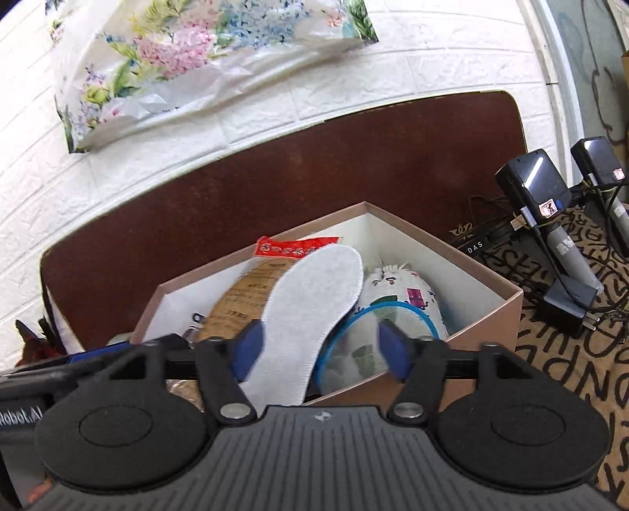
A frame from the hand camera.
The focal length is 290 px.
Q: The white brick wall @ (275,113) and the white insole @ (310,311): which one is nearer to the camera?
A: the white insole
Q: What's the z-distance of the spot at pixel (256,317) from the camera (inches)?
A: approximately 9.5 inches
Q: Find the distance between the white insole @ (310,311) and the white brick wall @ (275,113). Measure in inches.
A: approximately 10.6 inches
Q: Which is nearer to us in this shot, the spot at pixel (507,126) or the spot at pixel (105,391)?
A: the spot at pixel (105,391)
